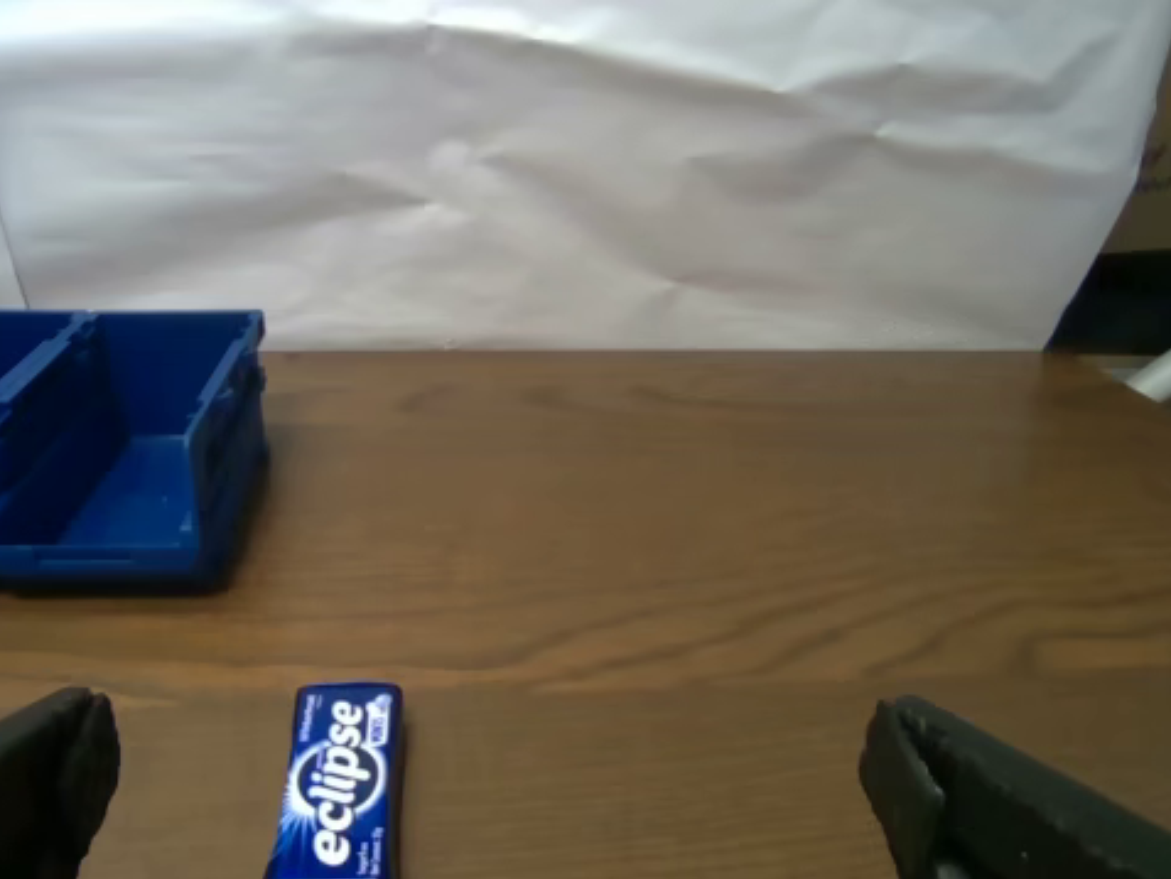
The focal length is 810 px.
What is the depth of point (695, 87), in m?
0.534
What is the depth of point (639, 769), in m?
0.293
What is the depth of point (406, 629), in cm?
35.4
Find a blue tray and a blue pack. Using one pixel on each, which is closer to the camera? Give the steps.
Blue tray: pixel (20, 443), depth: about 36.6 cm
Blue pack: pixel (342, 782), depth: about 25.8 cm
Comparison: 25.8 < 36.6
Answer: blue pack
